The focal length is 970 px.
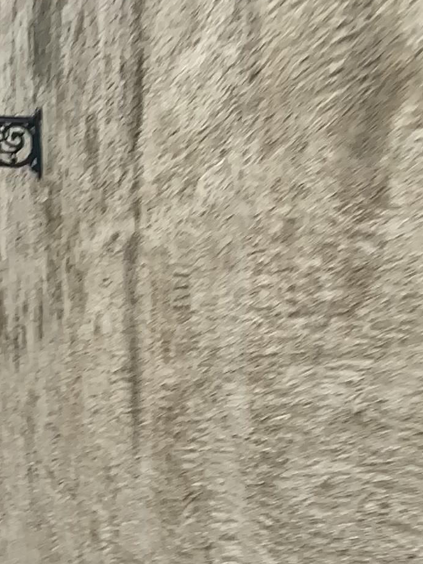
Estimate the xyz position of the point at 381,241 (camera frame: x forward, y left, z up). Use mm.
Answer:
(2803, -479, 114)

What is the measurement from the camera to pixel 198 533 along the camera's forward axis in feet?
13.1

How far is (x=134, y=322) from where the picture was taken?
475 cm

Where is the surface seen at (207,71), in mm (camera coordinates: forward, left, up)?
(4021, 19, 845)

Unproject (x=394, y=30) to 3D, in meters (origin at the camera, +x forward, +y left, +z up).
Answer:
(2.79, -0.50, 0.69)

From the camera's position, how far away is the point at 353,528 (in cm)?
288

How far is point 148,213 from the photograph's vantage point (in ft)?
15.2

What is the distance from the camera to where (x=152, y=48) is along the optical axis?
4.66 meters

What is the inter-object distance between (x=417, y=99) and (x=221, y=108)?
1.31 meters

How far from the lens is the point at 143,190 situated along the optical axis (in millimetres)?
4689

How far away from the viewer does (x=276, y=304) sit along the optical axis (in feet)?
11.1

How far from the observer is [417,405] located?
2608 mm

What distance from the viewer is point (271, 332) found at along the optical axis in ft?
11.2
